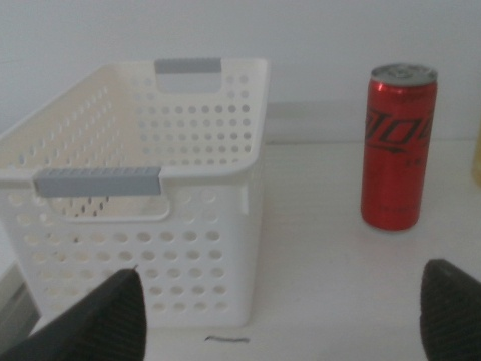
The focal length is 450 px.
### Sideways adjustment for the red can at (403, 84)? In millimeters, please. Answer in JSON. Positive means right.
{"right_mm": 101}

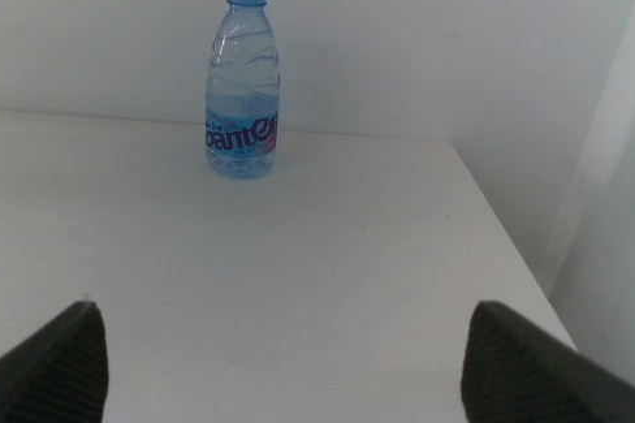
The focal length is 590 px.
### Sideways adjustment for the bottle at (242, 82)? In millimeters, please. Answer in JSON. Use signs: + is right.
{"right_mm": -17}

